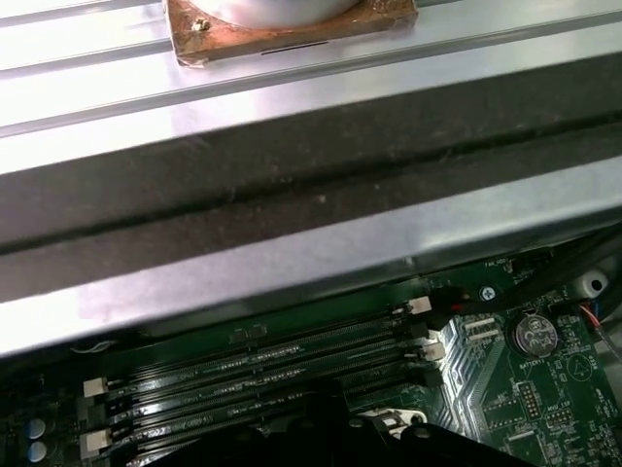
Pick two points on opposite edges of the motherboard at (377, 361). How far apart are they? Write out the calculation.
True size ≈ 25.2 cm
Edges: (67, 361), (599, 361)
Size in the image = 599 - 67 = 532 px
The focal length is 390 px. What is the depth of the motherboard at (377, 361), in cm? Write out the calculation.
Depth = focal length × true size / size in the image = 390 × 25.2 / 532 = 18.5 cm
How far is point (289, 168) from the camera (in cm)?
4.1
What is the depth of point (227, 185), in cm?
4.0
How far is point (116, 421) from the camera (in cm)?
15.9
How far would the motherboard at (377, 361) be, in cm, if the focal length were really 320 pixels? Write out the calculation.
Depth = focal length × true size / size in the image = 320 × 25.2 / 532 = 15.2 cm
